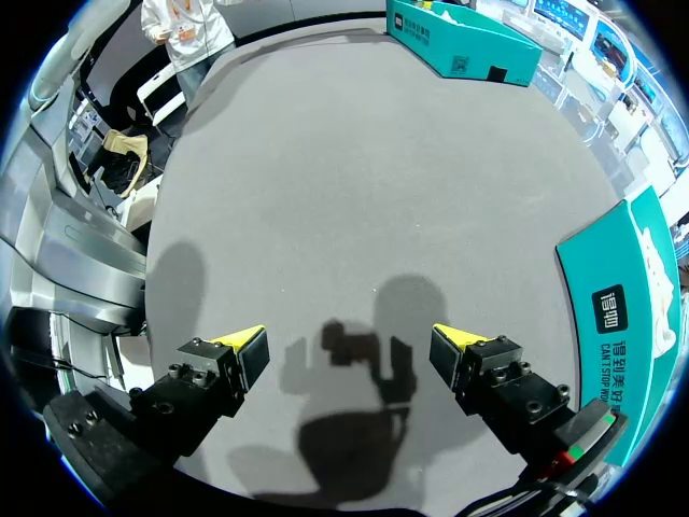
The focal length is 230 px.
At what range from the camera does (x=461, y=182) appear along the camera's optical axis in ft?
0.871

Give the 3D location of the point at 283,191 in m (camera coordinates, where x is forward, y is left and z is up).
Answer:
(0.284, 0.086, 0.074)

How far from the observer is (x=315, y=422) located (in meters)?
0.185

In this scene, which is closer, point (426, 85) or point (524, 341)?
point (524, 341)

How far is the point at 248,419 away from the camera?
188 millimetres

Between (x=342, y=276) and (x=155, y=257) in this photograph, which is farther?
(x=155, y=257)

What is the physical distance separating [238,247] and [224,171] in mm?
143

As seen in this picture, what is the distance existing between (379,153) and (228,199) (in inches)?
8.71

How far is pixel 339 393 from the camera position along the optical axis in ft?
0.644

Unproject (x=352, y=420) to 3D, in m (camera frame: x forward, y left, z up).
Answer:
(0.184, -0.003, -0.176)

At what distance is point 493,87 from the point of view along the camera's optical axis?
0.347 m

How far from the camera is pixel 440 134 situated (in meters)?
0.298

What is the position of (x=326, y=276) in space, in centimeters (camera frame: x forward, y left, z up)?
(24.0, 2.4, -3.0)

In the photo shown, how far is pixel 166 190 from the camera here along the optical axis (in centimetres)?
31.9

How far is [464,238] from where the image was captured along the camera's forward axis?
240 millimetres

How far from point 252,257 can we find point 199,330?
119 mm

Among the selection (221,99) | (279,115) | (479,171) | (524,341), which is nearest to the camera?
(524,341)

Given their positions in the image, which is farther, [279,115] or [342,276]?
[279,115]

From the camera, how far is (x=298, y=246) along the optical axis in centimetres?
25.5

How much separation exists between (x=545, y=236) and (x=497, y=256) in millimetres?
99

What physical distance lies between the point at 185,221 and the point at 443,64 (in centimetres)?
57.0

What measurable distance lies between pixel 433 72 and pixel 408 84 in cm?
9.8

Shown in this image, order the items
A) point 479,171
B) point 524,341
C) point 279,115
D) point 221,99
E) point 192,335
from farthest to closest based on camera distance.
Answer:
point 221,99, point 279,115, point 479,171, point 192,335, point 524,341
